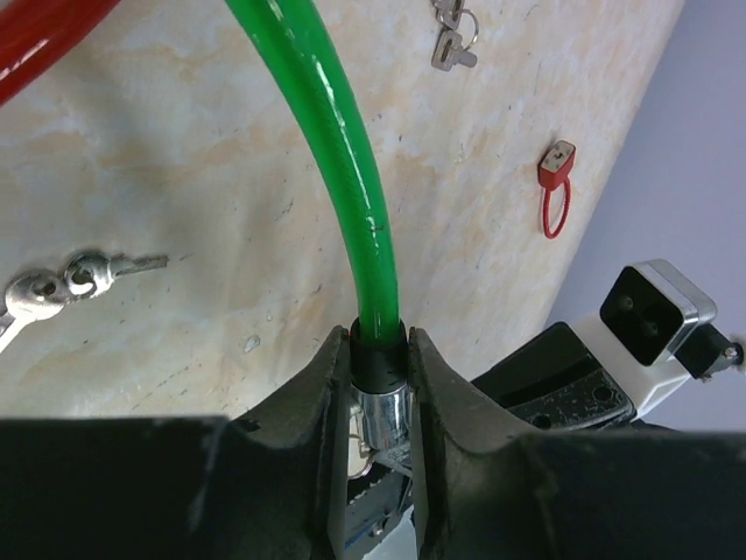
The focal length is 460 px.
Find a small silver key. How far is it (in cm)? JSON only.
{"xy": [37, 294], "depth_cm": 12.9}
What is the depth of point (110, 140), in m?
0.129
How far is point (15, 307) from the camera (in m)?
0.127
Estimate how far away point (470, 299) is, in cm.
41.4
